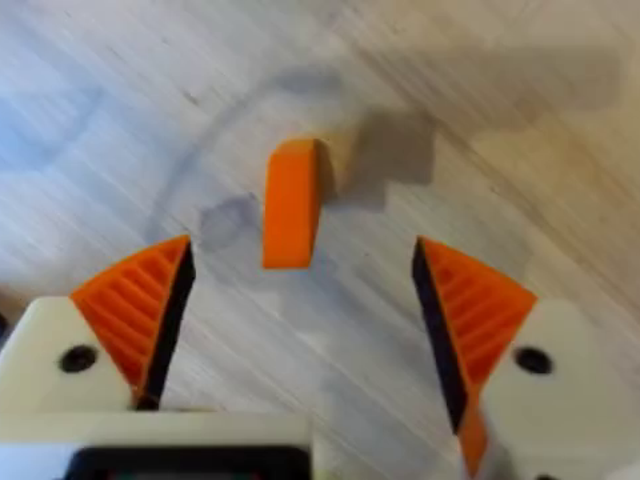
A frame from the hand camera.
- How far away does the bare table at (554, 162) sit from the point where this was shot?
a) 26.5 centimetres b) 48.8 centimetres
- a
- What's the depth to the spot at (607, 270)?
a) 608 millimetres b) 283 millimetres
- b
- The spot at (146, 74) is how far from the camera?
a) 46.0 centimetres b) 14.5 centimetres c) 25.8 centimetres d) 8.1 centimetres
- c
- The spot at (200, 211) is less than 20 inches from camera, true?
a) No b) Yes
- b
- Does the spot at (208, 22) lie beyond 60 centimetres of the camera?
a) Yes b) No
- b
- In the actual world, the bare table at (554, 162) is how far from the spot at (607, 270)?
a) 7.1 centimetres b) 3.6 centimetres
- a
